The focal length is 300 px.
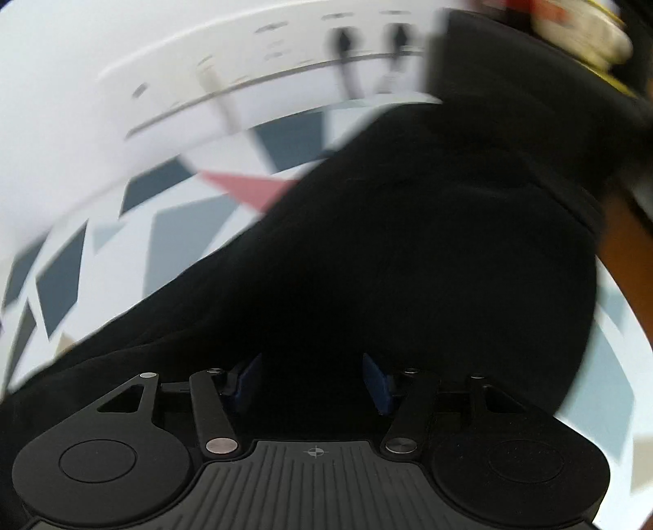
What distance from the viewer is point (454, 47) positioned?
0.903ft

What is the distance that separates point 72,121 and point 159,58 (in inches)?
5.88

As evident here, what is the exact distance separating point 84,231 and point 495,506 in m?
0.456

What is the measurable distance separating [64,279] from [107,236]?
0.249ft

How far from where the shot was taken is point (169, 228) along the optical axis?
28.7 cm

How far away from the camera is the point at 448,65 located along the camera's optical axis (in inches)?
12.02

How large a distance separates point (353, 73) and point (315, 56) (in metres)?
0.063

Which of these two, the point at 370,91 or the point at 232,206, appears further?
the point at 370,91

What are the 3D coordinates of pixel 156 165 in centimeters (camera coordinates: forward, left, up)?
(38.4, 22.4, 17.4)

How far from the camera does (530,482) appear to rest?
38mm

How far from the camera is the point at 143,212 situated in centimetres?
31.7

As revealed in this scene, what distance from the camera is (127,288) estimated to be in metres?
0.246

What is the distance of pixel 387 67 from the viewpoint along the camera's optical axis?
36.0cm

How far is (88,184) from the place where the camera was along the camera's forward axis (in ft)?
1.196

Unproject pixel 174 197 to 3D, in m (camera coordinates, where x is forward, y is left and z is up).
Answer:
(0.320, 0.157, 0.101)

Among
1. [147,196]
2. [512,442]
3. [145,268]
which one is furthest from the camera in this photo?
[147,196]

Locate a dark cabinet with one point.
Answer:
(531, 82)

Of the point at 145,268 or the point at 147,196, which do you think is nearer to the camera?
the point at 145,268
